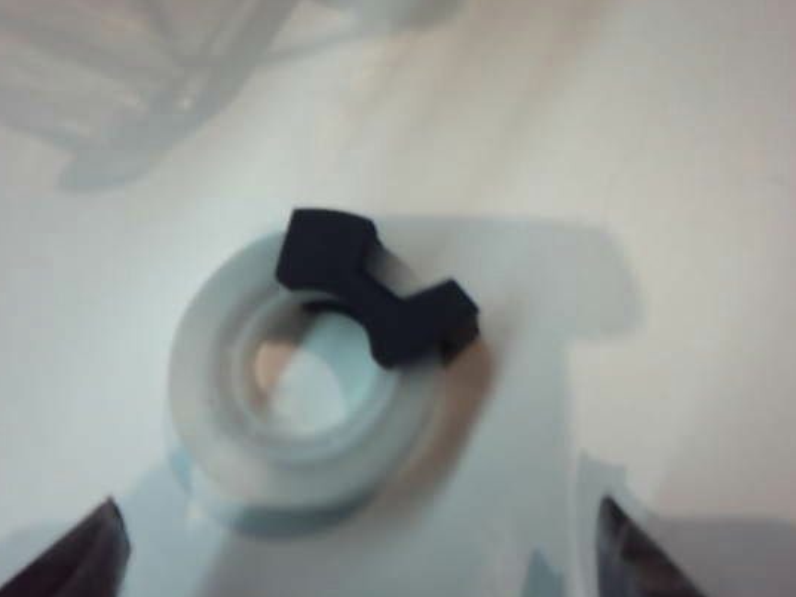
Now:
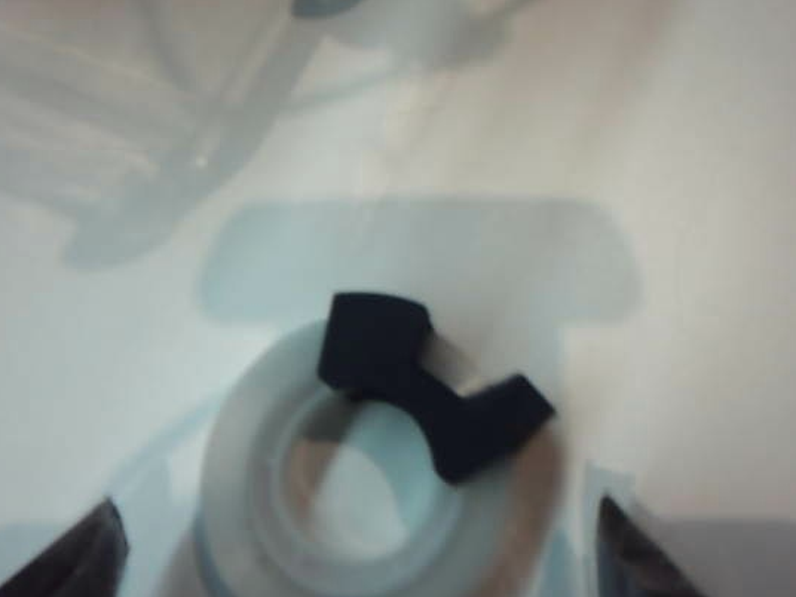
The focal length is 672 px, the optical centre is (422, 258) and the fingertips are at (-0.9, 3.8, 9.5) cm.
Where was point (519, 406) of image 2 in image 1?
[448, 305]
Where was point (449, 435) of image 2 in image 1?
[386, 328]
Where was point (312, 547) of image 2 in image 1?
[264, 427]
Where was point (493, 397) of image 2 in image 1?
[426, 296]
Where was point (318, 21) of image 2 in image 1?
out of view
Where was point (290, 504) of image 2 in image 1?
[248, 391]
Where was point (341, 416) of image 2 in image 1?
[299, 323]
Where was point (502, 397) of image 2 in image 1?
[433, 295]
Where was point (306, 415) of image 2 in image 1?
[266, 316]
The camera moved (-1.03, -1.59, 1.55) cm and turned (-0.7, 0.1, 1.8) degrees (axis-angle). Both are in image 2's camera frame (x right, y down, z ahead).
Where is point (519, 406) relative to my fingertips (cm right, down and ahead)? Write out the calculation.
Match in image 1: (448, 305)
Lens distortion: small
With the camera's turn undone = (448, 305) rotated by (0.7, -0.1, -1.8) degrees = (448, 296)
Disparity in y = 296 − 406 = -110 px
Pixels from centre = 296 − 258 = 38 px
Depth = (focal length × move down − pixels from centre × move ahead) ÷ disparity = (672 × (-1.59) − 38 × 1.55) ÷ (-110) = (-1068.48 − 58.9) ÷ (-110) = -1127.38 ÷ (-110) = 10.2 cm
Right of the camera = (x − centre x) × depth ÷ focal length = (519 − 422) × 10.2 ÷ 672 = 1.5 cm
Down from the camera = (y − centre y) × depth ÷ focal length = (406 − 258) × 10.2 ÷ 672 = 2.2 cm
Offset = (right, down, depth) − fingertips = (1.5, 2.2, 10.2) − (-0.9, 3.8, 9.5) = (2.4, -1.6, 0.7) cm
Is that point where the fingertips would close? maybe
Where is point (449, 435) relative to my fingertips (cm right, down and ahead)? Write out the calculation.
Match in image 1: (386, 328)
Lens distortion: small
With the camera's turn undone = (386, 328) rotated by (0.7, -0.1, -1.8) degrees = (387, 321)
Disparity in y = 321 − 435 = -114 px
Pixels from centre = 321 − 258 = 63 px
Depth = (focal length × move down − pixels from centre × move ahead) ÷ disparity = (672 × (-1.59) − 63 × 1.55) ÷ (-114) = (-1068.48 − 97.65) ÷ (-114) = -1166.13 ÷ (-114) = 10.2 cm
Right of the camera = (x − centre x) × depth ÷ focal length = (449 − 422) × 10.2 ÷ 672 = 0.4 cm
Down from the camera = (y − centre y) × depth ÷ focal length = (435 − 258) × 10.2 ÷ 672 = 2.7 cm
Offset = (right, down, depth) − fingertips = (0.4, 2.7, 10.2) − (-0.9, 3.8, 9.5) = (1.3, -1.1, 0.7) cm
Is that point where the fingertips would close? maybe
